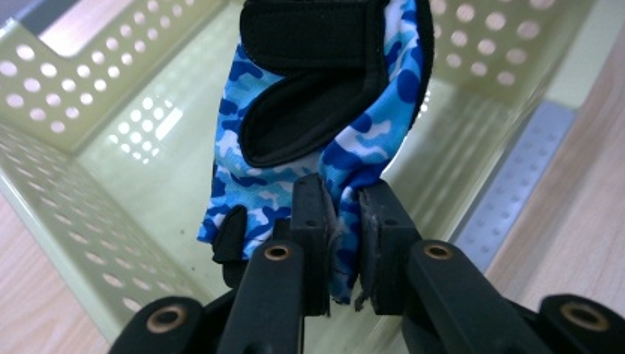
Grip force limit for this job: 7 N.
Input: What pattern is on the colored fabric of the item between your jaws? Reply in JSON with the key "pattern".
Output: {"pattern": "camouflage"}
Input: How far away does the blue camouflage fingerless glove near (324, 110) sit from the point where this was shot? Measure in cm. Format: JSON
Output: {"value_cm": 9.6}
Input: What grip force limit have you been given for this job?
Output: My grip force limit for this job is 7 N.
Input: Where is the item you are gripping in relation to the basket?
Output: Over the basket
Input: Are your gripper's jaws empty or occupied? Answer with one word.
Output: Occupied
